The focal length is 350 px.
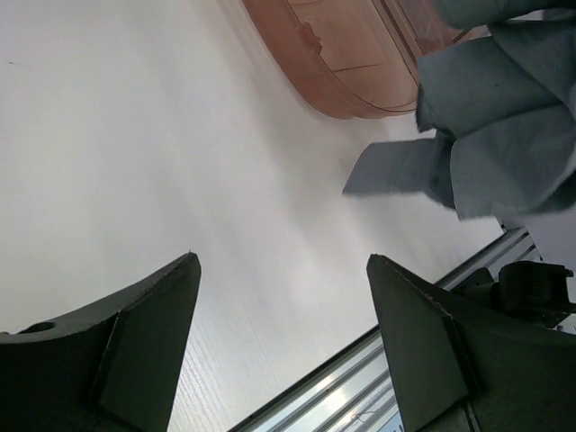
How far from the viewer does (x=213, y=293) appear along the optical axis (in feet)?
1.24

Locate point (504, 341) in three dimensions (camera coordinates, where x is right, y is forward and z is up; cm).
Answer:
(3.7, 6.0, -2.1)

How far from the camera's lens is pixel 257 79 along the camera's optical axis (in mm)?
511

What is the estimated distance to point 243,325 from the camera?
38.2 centimetres

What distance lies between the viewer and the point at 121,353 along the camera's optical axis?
81mm

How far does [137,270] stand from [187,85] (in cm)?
24.6

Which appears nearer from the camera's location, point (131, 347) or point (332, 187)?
point (131, 347)

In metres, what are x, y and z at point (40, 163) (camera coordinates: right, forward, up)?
(-0.240, 0.336, 0.054)

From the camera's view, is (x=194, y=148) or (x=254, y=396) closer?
(x=254, y=396)

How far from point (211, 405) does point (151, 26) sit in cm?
45.7

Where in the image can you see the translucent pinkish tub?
(333, 73)

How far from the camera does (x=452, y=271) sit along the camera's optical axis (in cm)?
58.6

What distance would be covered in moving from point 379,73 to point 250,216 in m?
0.42

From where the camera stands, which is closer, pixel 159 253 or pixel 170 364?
pixel 170 364

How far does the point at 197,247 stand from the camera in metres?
0.39

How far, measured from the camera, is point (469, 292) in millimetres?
536

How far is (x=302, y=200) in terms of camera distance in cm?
47.8

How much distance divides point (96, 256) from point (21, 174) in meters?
0.10
